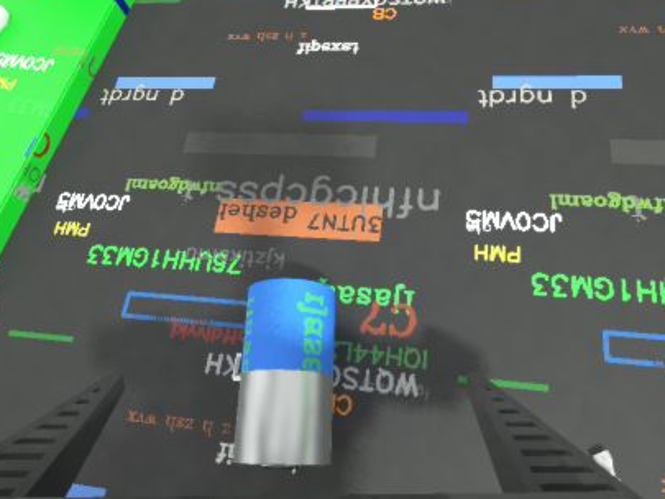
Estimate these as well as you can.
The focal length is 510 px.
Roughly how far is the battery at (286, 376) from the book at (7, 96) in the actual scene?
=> About 22.2 cm
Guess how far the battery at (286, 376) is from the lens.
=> About 16.8 cm
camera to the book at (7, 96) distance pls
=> About 27.0 cm
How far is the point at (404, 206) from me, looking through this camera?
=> About 21.9 cm
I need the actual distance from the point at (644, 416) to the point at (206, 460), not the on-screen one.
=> About 15.9 cm
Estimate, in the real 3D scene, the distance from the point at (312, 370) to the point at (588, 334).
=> About 10.3 cm
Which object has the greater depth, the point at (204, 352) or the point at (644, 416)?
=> The point at (204, 352)
